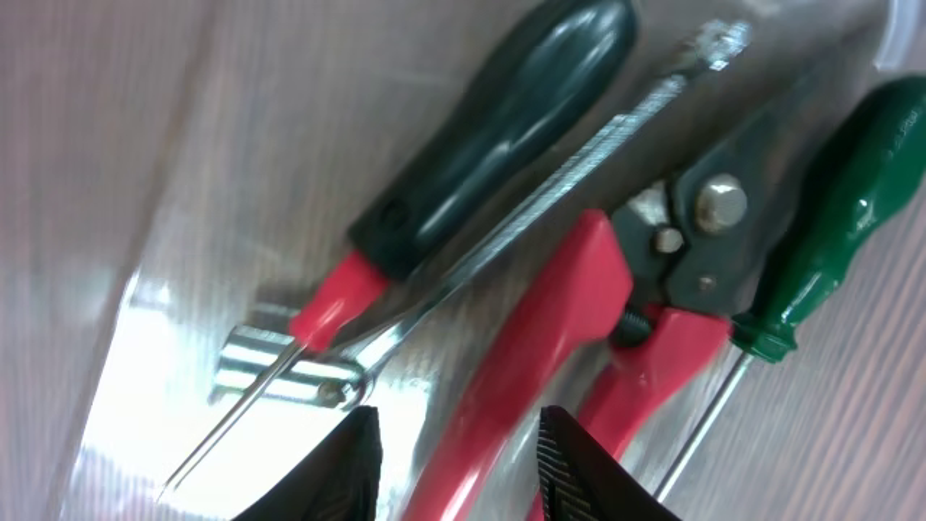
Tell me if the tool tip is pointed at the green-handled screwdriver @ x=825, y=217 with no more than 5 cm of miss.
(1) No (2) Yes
(1) No
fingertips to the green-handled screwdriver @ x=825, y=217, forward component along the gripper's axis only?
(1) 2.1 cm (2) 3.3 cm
(2) 3.3 cm
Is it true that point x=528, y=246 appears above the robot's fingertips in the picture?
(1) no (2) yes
(2) yes
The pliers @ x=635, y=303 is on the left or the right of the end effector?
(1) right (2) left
(1) right
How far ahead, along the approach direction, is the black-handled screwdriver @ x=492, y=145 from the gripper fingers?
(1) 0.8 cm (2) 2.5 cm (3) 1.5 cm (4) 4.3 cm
(2) 2.5 cm
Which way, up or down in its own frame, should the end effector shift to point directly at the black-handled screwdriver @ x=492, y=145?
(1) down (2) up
(2) up
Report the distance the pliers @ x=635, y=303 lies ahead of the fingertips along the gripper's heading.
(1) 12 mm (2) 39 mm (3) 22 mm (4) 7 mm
(3) 22 mm
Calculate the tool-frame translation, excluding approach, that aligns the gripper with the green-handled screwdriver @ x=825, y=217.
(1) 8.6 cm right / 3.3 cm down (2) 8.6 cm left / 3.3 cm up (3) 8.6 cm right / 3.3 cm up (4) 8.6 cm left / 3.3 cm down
(3) 8.6 cm right / 3.3 cm up
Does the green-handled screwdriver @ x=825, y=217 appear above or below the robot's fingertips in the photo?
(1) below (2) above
(2) above
